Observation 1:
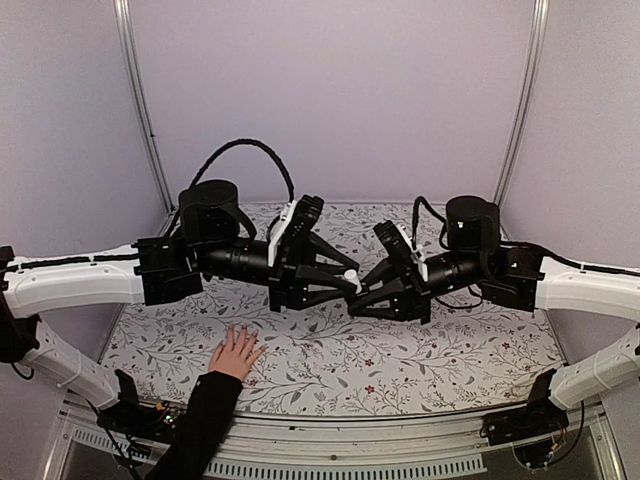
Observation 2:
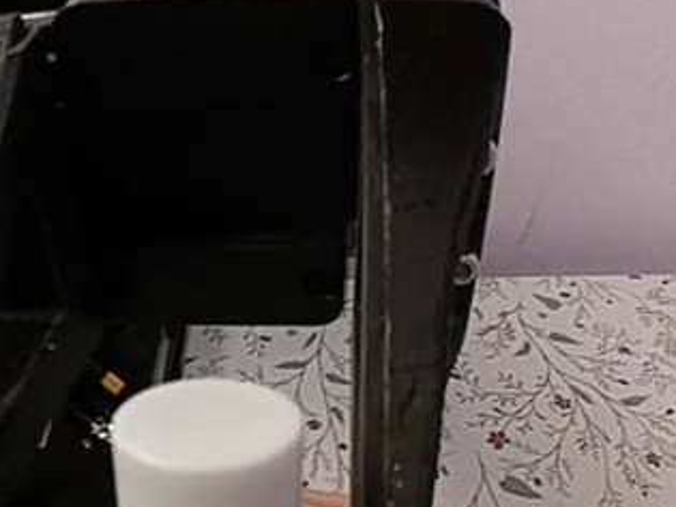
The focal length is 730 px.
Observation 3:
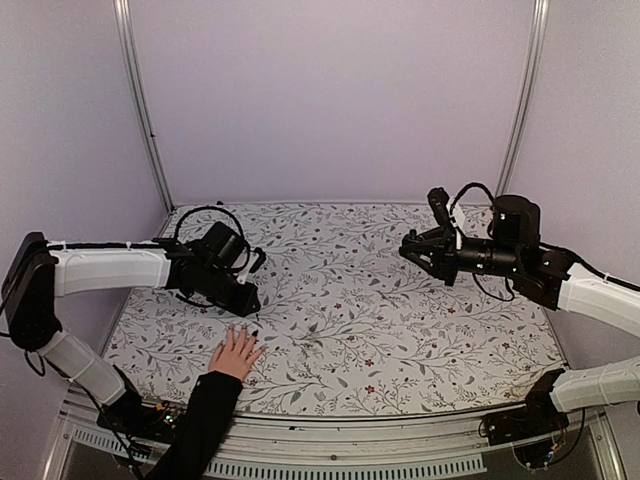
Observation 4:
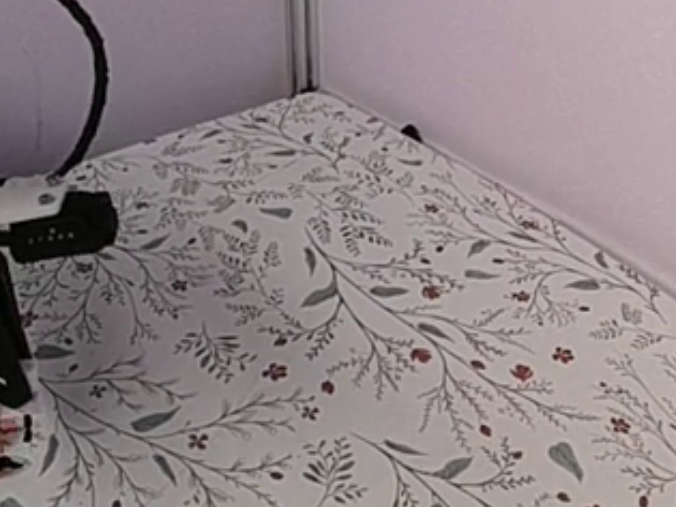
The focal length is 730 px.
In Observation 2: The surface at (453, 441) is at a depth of 535 mm.
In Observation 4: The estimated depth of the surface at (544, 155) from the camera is 690 mm.
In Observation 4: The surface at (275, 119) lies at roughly 844 mm from the camera.
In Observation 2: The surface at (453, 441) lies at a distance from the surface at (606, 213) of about 380 mm.
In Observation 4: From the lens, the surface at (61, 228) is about 333 mm away.
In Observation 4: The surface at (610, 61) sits 592 mm from the camera.
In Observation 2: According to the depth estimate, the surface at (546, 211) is 781 mm from the camera.
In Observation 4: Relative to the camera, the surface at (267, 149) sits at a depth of 781 mm.
